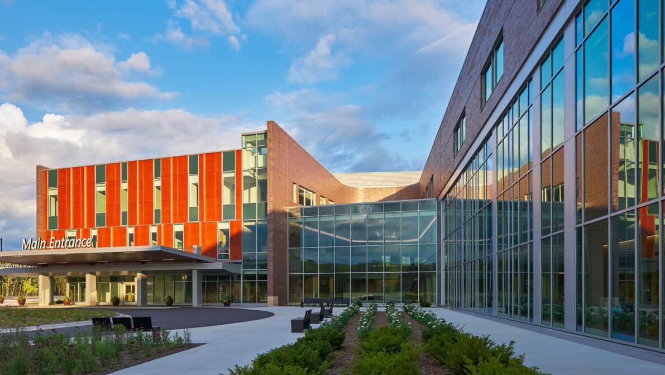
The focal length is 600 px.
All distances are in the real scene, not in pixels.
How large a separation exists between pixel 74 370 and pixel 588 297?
38.8 ft

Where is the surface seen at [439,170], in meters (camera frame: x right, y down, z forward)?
(8.38, -1.36, 46.93)

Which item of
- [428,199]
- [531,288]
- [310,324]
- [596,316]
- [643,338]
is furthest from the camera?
[428,199]

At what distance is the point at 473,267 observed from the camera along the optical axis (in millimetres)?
31586

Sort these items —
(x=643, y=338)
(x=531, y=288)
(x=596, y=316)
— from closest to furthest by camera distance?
(x=643, y=338)
(x=596, y=316)
(x=531, y=288)

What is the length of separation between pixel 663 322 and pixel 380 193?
64167 millimetres

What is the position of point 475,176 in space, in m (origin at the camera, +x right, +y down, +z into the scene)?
(7.51, -0.56, 31.39)

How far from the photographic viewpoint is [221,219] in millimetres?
50069

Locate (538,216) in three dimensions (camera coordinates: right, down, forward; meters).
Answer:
(6.61, 0.93, 19.19)

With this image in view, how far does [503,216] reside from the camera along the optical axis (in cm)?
2448

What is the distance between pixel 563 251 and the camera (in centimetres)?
1672

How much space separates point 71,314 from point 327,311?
12784 mm

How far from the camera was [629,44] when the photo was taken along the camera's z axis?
500 inches

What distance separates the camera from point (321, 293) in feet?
156

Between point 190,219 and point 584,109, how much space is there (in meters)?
40.6

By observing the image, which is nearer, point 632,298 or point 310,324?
point 632,298

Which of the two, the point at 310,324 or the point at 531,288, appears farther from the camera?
the point at 310,324

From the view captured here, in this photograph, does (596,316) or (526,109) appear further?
(526,109)

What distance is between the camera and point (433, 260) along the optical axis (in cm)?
4549

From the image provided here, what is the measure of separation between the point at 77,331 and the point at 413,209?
3435 cm

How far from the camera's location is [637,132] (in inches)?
479

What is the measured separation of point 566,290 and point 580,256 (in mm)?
1465

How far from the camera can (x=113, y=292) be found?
178 feet
